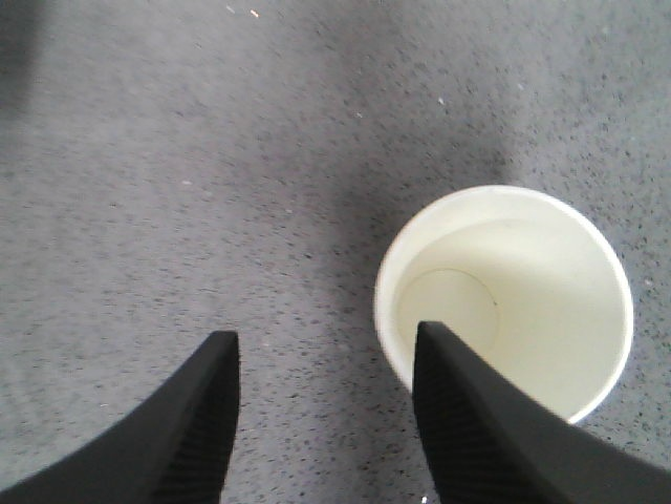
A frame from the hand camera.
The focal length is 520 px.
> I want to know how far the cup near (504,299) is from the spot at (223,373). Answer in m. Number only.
0.207
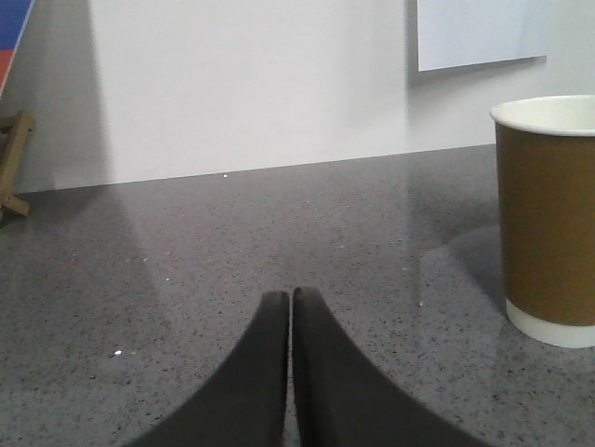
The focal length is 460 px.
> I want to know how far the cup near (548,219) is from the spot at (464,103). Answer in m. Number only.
0.416
